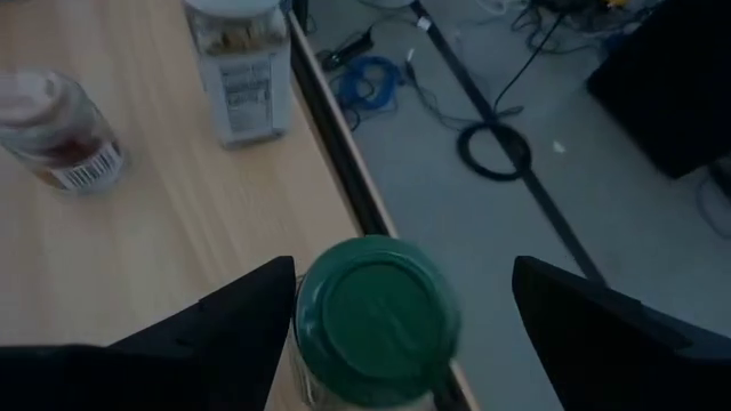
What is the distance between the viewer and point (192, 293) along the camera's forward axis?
188mm

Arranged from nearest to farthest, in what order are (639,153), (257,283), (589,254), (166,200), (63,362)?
(63,362)
(257,283)
(166,200)
(589,254)
(639,153)

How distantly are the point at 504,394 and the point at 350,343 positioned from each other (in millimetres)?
1226

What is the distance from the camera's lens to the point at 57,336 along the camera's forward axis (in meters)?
0.17

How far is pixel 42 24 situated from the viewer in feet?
0.77

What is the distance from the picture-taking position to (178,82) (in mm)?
238

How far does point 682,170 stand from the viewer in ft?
5.09

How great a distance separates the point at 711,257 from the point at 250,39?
78.67 inches

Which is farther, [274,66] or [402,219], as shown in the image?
[402,219]

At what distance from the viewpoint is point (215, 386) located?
6.2cm

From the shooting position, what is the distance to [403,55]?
160.3 centimetres

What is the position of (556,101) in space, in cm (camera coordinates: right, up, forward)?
(86.3, 49.0, 169.5)

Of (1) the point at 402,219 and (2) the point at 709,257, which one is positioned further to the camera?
(2) the point at 709,257

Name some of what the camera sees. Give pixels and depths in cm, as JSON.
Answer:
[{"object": "green-lidded jar", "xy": [377, 320], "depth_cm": 9.1}]

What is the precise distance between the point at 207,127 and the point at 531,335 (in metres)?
0.21

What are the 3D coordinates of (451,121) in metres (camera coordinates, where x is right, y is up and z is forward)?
(0.338, 0.350, 1.508)

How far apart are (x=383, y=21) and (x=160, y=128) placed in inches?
65.26

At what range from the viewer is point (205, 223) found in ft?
0.67
